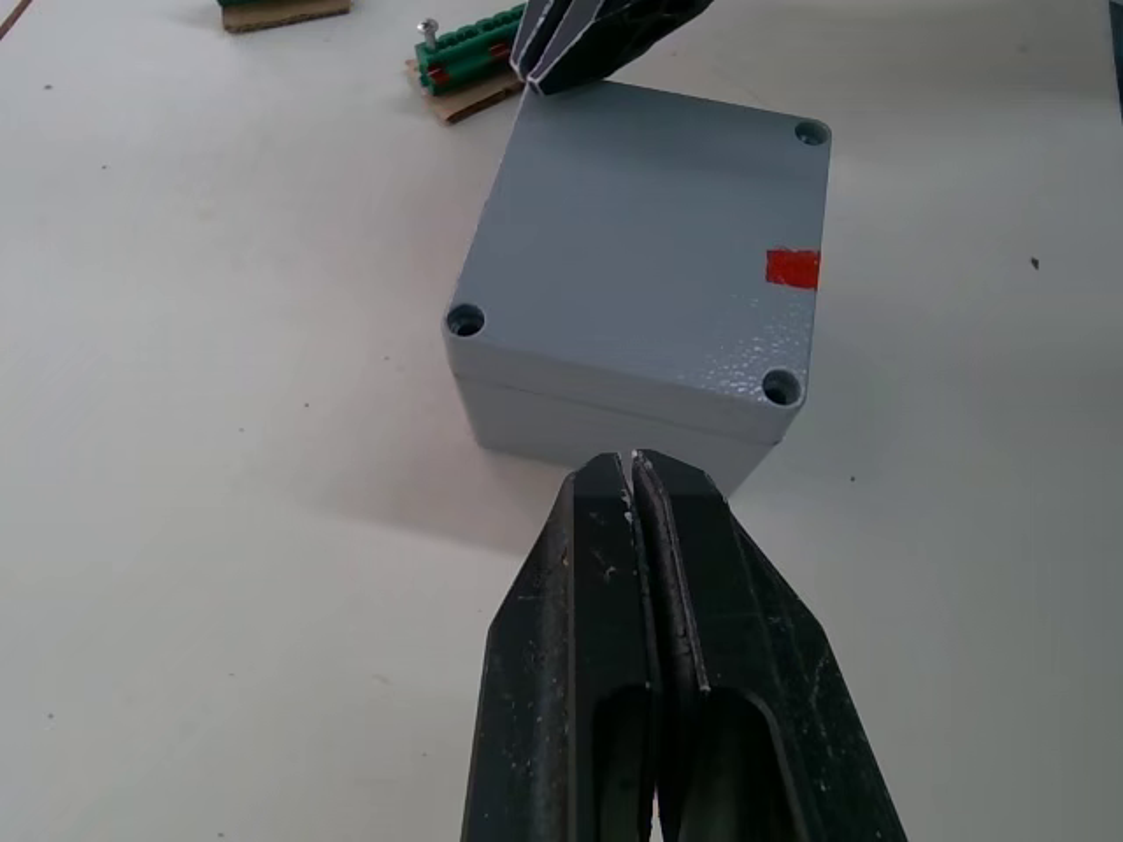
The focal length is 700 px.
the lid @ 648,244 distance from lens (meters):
0.141
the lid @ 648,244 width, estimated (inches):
2.8
